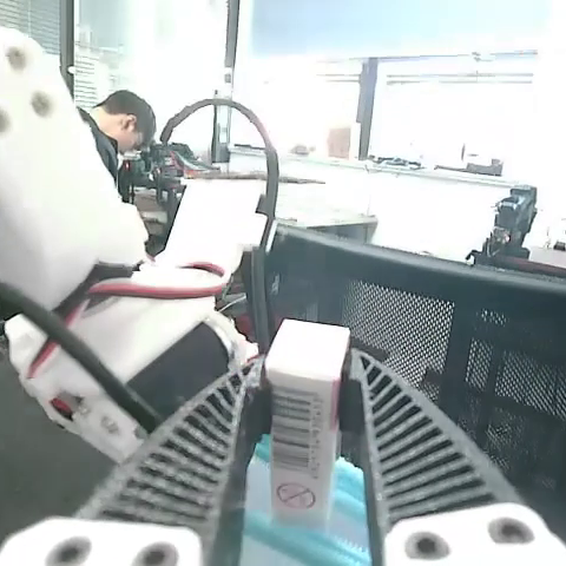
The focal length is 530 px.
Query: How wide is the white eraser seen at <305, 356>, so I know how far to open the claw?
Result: 1.6 centimeters
